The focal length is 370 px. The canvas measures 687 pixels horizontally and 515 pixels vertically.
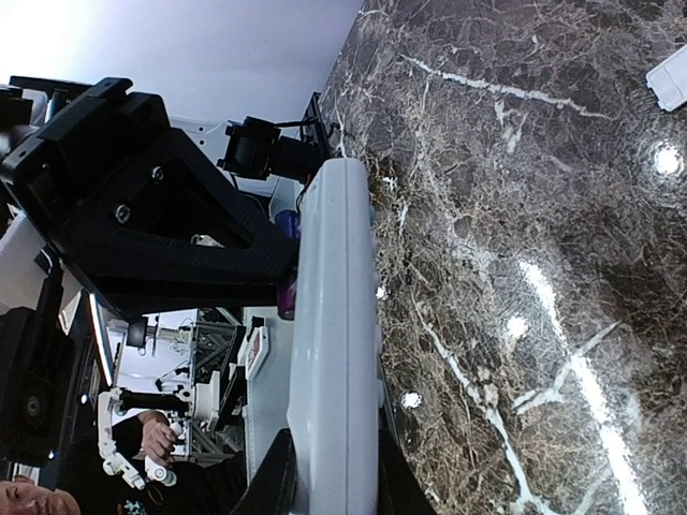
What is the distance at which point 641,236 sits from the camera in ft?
0.39

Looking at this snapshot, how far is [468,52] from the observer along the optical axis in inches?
9.79

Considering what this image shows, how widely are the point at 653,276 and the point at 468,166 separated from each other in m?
0.15

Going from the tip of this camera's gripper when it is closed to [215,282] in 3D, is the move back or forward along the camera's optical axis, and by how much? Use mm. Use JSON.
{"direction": "forward", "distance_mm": 24}

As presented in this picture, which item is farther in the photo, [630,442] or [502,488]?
[502,488]

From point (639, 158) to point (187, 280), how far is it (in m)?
0.19

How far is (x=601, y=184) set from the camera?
0.460 ft

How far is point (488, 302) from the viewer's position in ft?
0.66

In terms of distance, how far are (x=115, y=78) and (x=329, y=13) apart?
1.860 feet

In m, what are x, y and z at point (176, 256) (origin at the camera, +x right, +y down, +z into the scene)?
(-0.051, -0.001, 0.113)

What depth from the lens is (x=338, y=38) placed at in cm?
59.0

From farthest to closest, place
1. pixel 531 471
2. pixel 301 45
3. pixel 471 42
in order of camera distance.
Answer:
pixel 301 45, pixel 471 42, pixel 531 471

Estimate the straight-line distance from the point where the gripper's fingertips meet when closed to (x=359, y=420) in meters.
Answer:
0.03

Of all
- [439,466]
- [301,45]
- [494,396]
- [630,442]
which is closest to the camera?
[630,442]

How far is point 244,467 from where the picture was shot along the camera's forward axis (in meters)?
0.88

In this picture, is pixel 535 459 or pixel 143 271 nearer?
pixel 143 271

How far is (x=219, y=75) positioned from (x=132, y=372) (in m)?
3.45

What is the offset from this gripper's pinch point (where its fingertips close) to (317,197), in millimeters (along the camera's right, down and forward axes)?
(-5, -70, 13)

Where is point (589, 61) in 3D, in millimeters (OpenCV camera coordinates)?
(139, -107, 146)

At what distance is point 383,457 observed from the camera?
3.01 inches

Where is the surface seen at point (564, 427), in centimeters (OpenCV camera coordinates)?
(10.7, 7.8, 13.5)

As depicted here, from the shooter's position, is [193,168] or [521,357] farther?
[521,357]

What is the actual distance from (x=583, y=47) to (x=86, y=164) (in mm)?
248

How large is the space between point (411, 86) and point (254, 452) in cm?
63.6

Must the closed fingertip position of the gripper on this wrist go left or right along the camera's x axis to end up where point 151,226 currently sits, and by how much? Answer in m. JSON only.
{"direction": "left", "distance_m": 0.071}

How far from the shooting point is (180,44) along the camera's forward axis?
1.830ft

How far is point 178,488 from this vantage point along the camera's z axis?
76.4 centimetres
